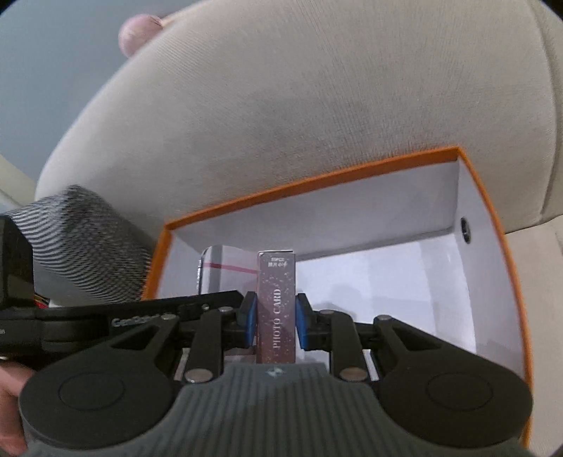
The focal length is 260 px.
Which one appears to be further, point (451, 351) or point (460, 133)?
point (460, 133)

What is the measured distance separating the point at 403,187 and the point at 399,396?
16.4 cm

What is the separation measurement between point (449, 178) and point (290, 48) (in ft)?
0.473

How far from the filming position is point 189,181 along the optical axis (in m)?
0.212

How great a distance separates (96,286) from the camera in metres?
0.234

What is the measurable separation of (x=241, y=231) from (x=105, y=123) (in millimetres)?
181

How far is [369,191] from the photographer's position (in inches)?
7.35

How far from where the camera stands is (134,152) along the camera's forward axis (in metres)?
0.204

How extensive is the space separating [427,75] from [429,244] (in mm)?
162

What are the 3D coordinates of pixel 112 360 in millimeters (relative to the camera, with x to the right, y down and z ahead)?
(-47, 35, 53)

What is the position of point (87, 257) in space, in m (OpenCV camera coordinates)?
(-0.211, 0.026, 0.219)

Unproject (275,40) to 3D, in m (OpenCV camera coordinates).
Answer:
(-0.006, -0.123, 0.132)

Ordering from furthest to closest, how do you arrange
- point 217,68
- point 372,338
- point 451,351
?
1. point 217,68
2. point 372,338
3. point 451,351

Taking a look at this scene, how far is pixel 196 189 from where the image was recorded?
216 millimetres

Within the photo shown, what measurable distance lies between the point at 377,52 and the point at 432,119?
0.184 feet

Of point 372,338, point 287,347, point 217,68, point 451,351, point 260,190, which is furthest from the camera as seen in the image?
point 260,190

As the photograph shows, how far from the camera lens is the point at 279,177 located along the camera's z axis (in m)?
0.192

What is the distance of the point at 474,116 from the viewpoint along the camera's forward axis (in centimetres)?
12.6

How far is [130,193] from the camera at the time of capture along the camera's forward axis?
0.774 ft

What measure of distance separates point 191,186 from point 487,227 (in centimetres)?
22.6

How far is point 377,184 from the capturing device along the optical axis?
0.589 ft

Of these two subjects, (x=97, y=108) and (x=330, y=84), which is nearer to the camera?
(x=330, y=84)

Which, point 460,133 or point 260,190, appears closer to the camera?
point 460,133
